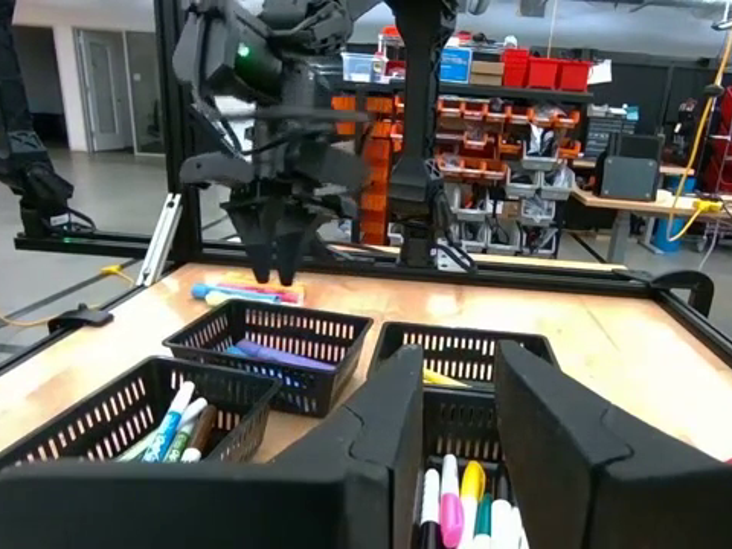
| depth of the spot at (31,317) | 2.352 m |
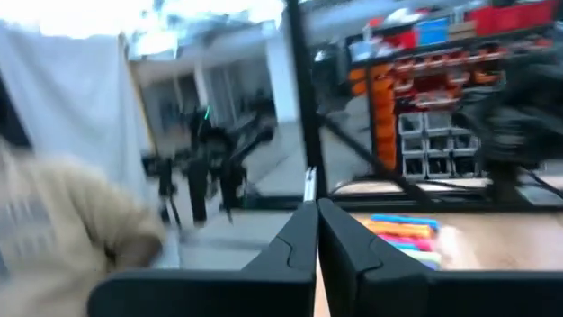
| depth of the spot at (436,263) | 0.424 m |
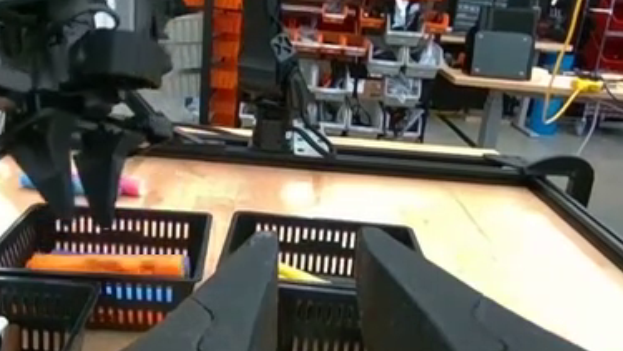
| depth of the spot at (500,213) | 0.672 m |
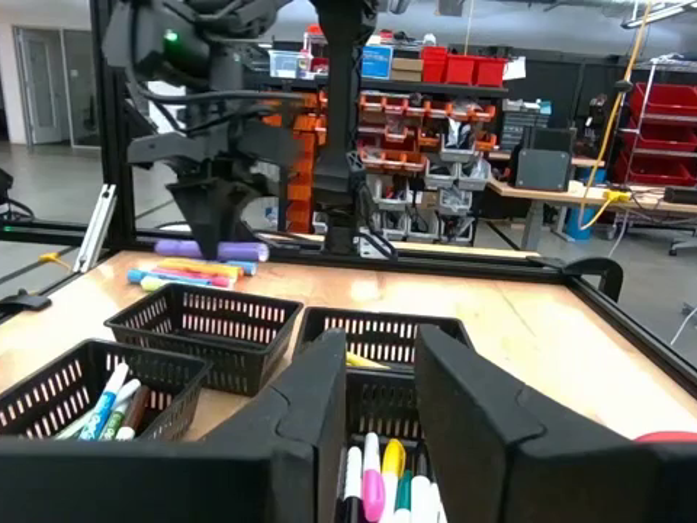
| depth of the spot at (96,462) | 0.035 m |
